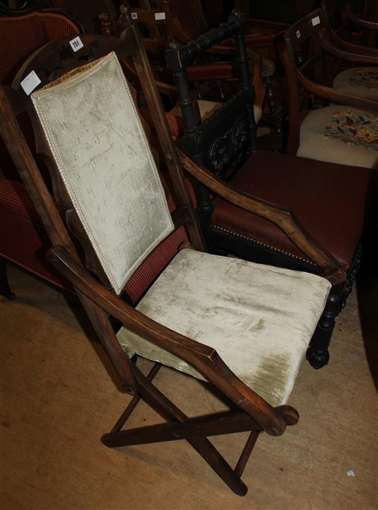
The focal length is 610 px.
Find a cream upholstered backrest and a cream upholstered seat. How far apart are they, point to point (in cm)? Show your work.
Cream upholstered backrest: pixel (106, 164), depth ≈ 119.4 cm
Cream upholstered seat: pixel (235, 317), depth ≈ 128.0 cm
Gap across the image ≈ 40.1 cm
Depth gap = 128.0 - 119.4 = 8.6 cm
Straight-line distance = sqrt(gap across the image^2 + depth gap^2) = sqrt(40.1^2 + 8.6^2) = 41.0 cm
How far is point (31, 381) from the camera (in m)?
1.719
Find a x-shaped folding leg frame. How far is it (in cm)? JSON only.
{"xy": [186, 430], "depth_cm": 129.3}
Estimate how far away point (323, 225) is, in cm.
146.4
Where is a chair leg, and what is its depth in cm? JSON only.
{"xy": [195, 442], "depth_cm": 130.7}
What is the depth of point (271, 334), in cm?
123.9
